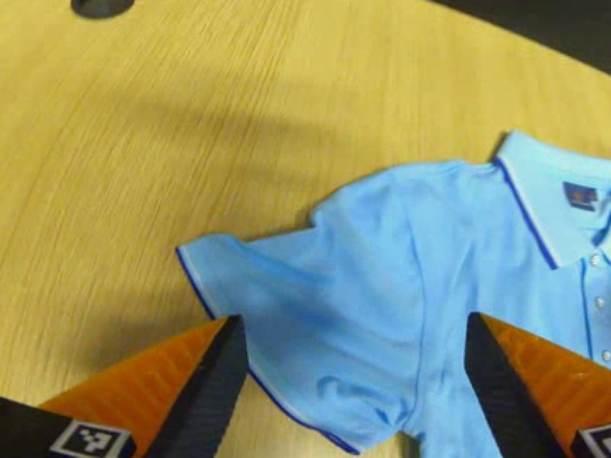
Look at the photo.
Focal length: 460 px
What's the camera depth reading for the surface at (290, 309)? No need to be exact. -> 0.22m.
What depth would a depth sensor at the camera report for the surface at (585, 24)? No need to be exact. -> 0.35m.
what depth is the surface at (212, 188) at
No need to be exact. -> 0.24m.
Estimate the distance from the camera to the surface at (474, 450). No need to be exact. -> 0.20m.
